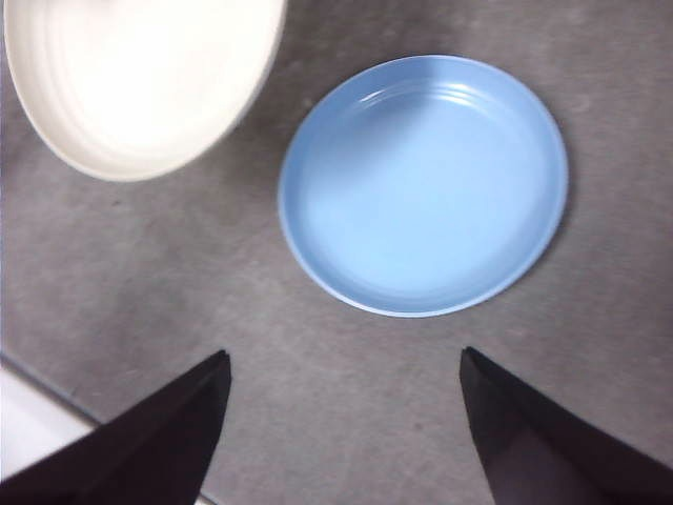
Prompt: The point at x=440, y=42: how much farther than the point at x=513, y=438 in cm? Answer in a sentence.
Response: The gap is 30.4 cm.

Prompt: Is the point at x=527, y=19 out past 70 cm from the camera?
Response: no

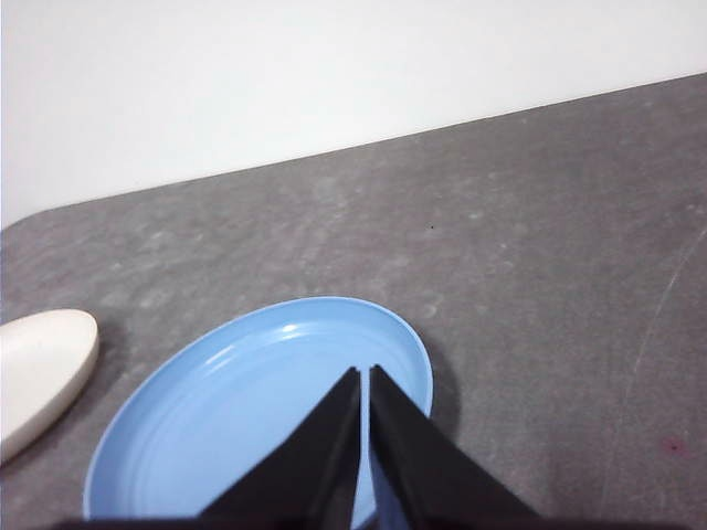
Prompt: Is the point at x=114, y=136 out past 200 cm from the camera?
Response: no

